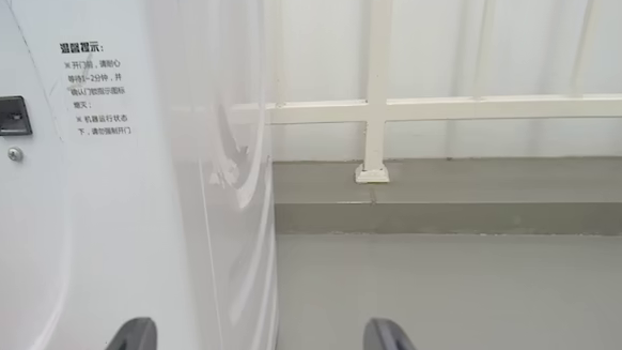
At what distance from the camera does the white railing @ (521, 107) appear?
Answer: 123.5 centimetres
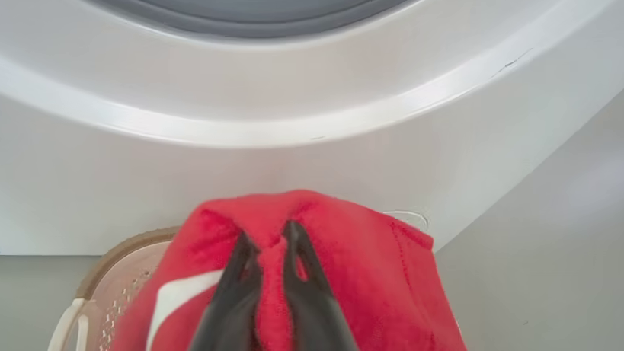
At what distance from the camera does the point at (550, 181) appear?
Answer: 71.5 centimetres
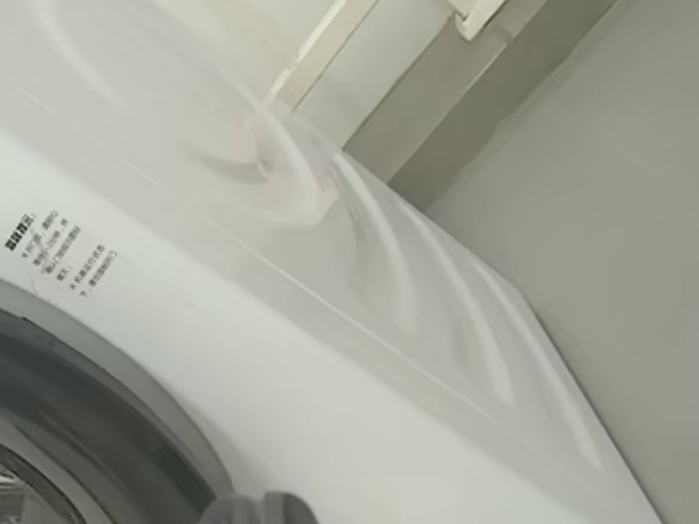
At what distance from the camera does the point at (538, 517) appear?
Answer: 52.8 centimetres
